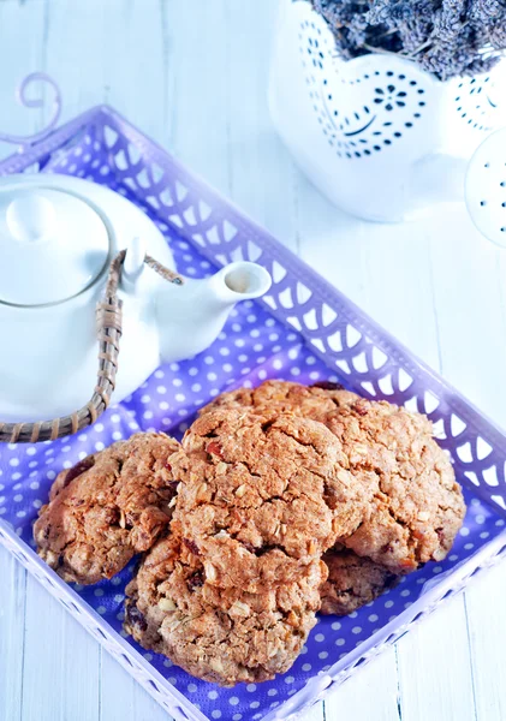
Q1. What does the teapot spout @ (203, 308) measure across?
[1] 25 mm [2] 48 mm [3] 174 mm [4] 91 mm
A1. 1

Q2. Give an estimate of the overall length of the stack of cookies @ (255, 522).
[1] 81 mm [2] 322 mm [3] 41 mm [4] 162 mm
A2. 4

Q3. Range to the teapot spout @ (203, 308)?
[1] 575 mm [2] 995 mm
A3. 1

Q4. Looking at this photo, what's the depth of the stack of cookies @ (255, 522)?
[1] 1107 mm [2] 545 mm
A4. 2

